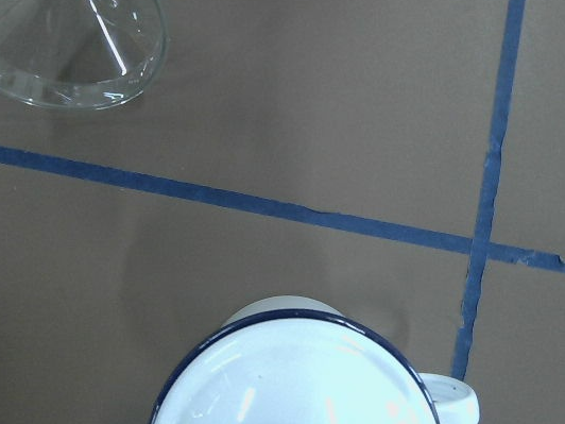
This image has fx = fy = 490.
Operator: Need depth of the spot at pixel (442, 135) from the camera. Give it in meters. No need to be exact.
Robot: 0.29
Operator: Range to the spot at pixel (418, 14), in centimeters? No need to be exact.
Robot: 29
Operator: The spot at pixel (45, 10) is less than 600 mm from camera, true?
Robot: Yes
